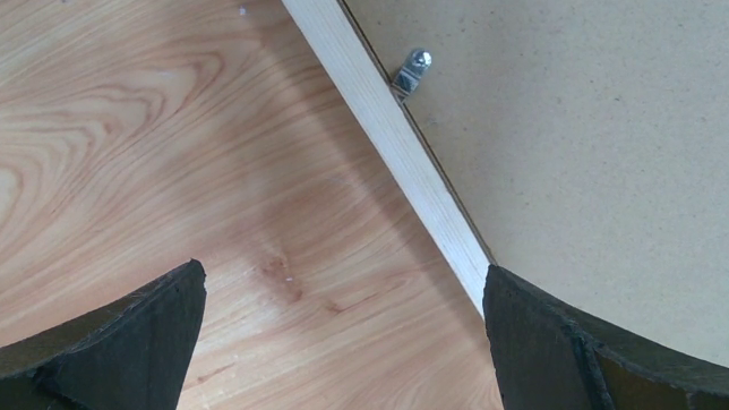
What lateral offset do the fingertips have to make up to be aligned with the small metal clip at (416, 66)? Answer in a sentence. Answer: The side offset from the fingertips to the small metal clip at (416, 66) works out to 3.1 centimeters to the right.
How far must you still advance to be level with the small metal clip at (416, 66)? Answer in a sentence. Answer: In the gripper's forward direction, the gap from the tips to the small metal clip at (416, 66) measures 10.1 centimeters.
